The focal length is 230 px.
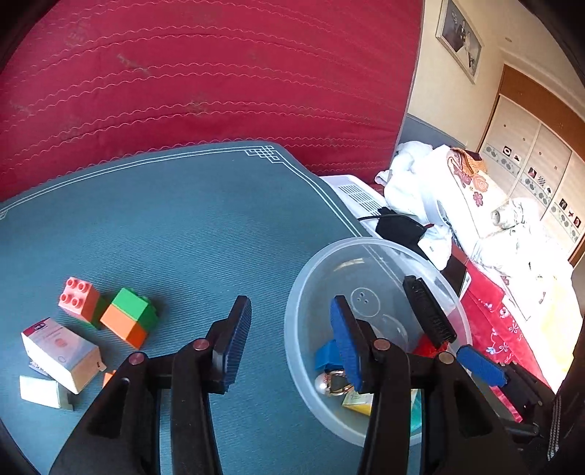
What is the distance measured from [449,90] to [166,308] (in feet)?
7.759

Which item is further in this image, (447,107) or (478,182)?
(447,107)

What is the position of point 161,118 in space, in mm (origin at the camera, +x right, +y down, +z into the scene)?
(-288, -286, 390)

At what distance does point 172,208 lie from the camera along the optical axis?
27.9 centimetres

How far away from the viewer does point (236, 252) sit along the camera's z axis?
0.253 m

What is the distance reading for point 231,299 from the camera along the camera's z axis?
21.0cm

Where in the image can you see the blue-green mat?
(190, 227)

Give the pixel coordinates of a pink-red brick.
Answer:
[79, 298]

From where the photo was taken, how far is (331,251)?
22.7 centimetres

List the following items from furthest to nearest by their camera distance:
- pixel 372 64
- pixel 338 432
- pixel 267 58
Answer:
pixel 372 64, pixel 267 58, pixel 338 432

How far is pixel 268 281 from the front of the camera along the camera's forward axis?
23.6cm

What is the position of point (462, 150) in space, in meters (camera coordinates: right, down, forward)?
(0.989, -0.536, 0.913)

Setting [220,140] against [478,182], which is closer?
[220,140]

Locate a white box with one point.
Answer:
(60, 353)

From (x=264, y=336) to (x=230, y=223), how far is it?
15.4 cm

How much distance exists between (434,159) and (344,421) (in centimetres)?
117.8

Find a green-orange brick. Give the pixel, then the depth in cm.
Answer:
[128,318], 13.9 cm

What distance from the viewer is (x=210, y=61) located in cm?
36.5

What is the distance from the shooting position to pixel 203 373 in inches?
2.55

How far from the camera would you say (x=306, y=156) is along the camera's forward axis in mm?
701

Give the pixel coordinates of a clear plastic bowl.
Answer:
[369,243]

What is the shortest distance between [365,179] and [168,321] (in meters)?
0.996

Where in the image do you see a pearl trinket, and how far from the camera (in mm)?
(325,384), 150 mm
